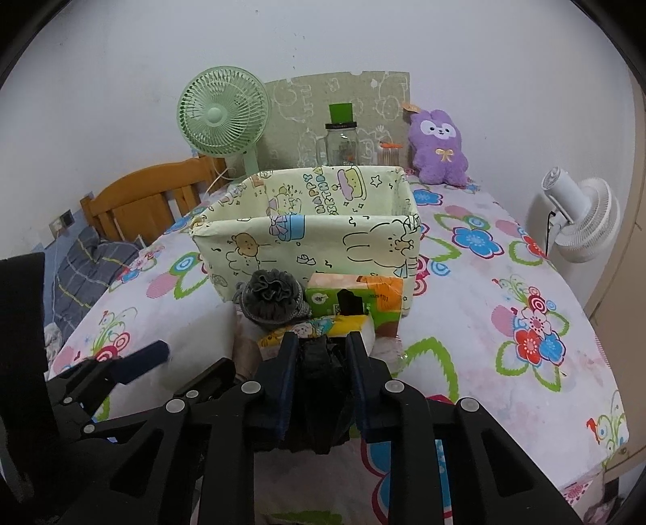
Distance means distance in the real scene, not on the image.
Between point (x=217, y=318) and point (x=507, y=365), the distance is 25 centimeters.
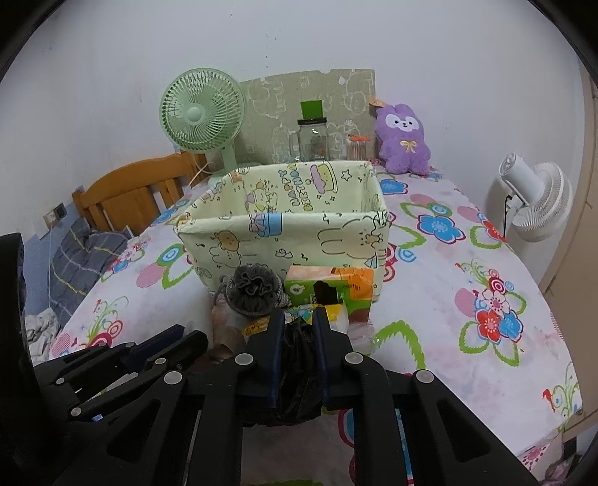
Between point (x=101, y=230) and point (x=474, y=160), the distance is 174 centimeters.
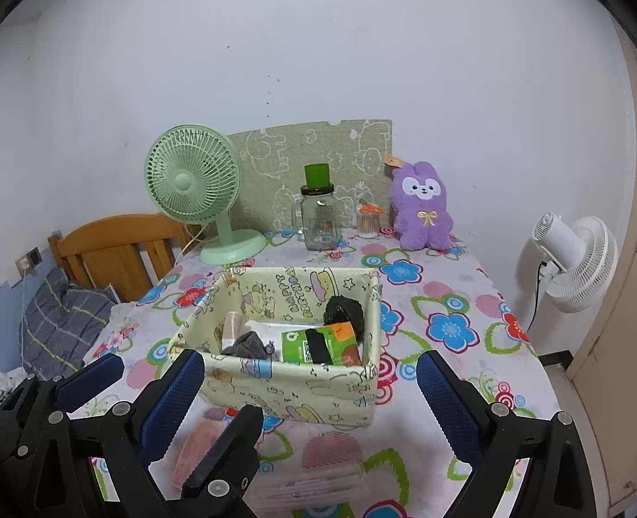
Between point (x=283, y=247) and point (x=97, y=226), the distance is 77 centimeters.
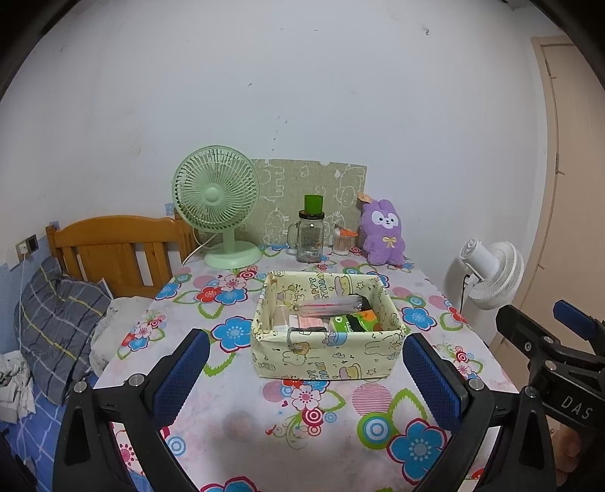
Between point (x=186, y=207) and point (x=418, y=234), the distance is 78 centimeters.
